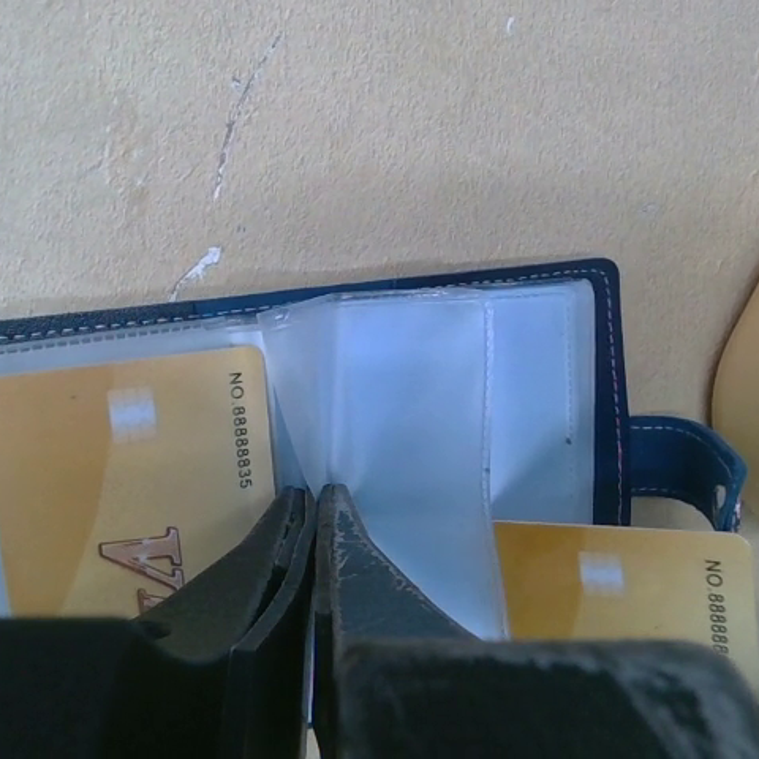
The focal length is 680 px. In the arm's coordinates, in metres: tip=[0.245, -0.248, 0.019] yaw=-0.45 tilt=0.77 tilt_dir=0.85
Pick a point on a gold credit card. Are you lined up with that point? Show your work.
Gold credit card: pixel (127, 451)
Going straight down, the gripper lands at: (310, 492)
Gap right in the image ≈ -0.039 m
Gap up in the image ≈ 0.013 m
Image right, in the arm's axes = (cos(yaw), sin(yaw)) = (cos(-0.45), sin(-0.45)) = (0.900, -0.435)
Image up, in the arm's axes = (-sin(yaw), cos(yaw)) = (0.435, 0.900)
Move = gap right × image right + gap up × image up = -0.039 × (0.900, -0.435) + 0.013 × (0.435, 0.900) = (-0.029, 0.029) m
New position = tip + move = (0.245, -0.248) + (-0.029, 0.029) = (0.216, -0.219) m
Distance to move = √((-0.029)² + 0.029²) = 0.041 m
Lined up (within 0.02 m)? 0.041 ≥ 0.02, so no
